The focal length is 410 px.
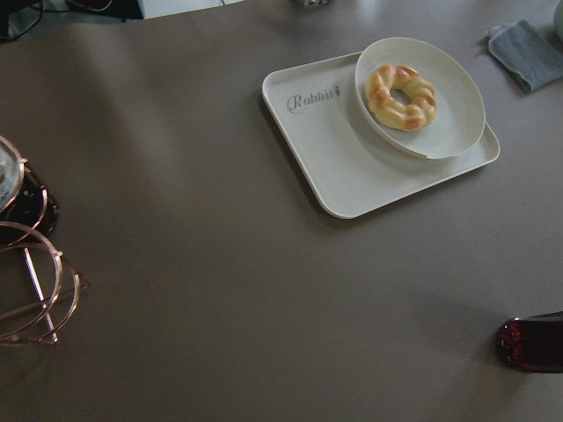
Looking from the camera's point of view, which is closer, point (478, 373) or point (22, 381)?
point (22, 381)

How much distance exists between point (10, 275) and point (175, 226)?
160mm

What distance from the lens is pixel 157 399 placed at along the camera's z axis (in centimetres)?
38.0

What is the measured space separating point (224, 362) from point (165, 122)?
0.280 meters

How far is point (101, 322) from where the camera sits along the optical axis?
1.286ft

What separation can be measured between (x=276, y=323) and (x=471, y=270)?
0.259 m

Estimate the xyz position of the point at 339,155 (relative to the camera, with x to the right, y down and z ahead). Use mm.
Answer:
(74, -75, 524)

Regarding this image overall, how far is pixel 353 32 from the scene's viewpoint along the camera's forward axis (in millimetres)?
610

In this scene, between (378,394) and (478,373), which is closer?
(378,394)

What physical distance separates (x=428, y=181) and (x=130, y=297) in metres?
0.390

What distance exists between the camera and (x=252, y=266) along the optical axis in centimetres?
44.6

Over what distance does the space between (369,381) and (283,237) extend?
0.584 ft

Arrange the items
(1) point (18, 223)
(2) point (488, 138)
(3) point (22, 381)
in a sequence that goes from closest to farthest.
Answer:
(1) point (18, 223)
(3) point (22, 381)
(2) point (488, 138)

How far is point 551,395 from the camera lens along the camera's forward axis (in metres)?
0.472

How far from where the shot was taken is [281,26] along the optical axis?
22.97 inches

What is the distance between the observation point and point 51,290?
0.391 m

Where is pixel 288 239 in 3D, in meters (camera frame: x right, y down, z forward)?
(0.007, 0.030, 0.468)

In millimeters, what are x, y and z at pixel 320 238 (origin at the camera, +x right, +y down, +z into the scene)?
(45, 30, 477)

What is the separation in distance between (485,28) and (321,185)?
44.7 centimetres

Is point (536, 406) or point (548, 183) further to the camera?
point (548, 183)

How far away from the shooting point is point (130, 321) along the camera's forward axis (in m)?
0.398

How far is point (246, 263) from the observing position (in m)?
0.446

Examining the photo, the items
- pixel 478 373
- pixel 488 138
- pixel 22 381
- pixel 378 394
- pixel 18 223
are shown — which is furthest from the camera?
pixel 488 138
